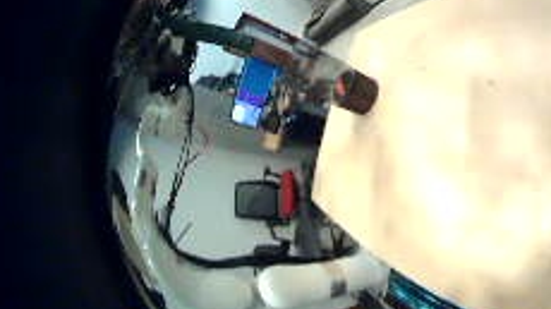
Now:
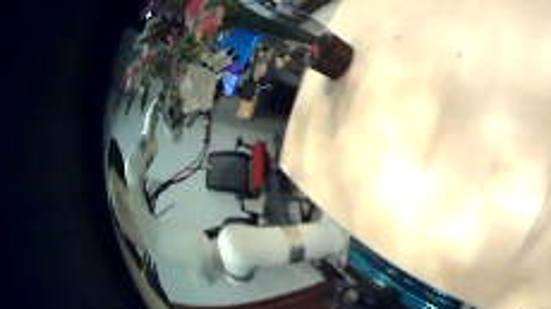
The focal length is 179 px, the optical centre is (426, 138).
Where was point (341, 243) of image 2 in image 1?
[381, 274]
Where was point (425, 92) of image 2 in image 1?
[453, 121]
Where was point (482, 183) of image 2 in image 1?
[519, 206]
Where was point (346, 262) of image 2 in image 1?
[386, 292]
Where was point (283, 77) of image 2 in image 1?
[308, 109]
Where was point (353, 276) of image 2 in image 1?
[392, 304]
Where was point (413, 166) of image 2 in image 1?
[449, 194]
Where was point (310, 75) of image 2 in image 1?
[337, 112]
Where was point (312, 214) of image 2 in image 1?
[344, 239]
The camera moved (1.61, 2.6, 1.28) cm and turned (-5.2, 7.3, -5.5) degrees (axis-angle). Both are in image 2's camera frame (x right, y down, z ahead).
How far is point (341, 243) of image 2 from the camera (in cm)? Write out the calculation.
Same point in image 1: (381, 274)
Lens distortion: too large to triangulate
Depth ≈ 41.8 cm
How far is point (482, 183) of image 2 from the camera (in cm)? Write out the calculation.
Same point in image 1: (519, 206)
Lens distortion: too large to triangulate
Depth ≈ 26.4 cm
